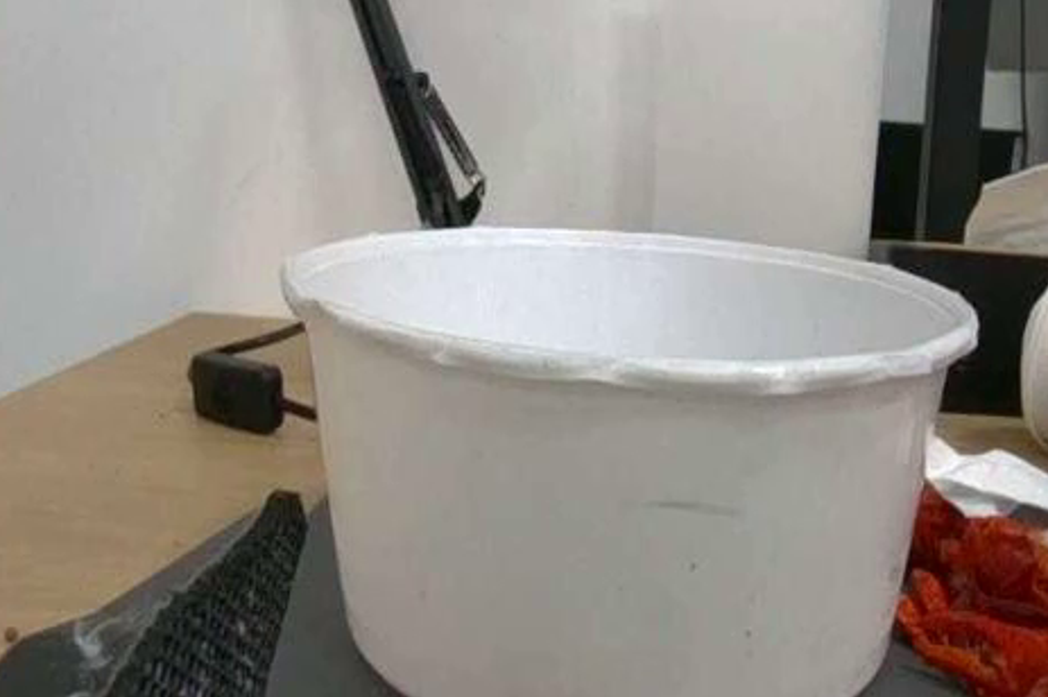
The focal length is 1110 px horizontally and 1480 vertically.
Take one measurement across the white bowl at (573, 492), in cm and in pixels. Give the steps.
True size ~ 17.0 cm
Edges: (326, 479), (912, 512)
Size in pixels = sqrt((912 - 326)**2 + (512 - 479)**2) = 587 px
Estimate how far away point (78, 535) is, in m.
0.43
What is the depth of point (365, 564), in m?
0.32
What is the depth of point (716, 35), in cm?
72.5
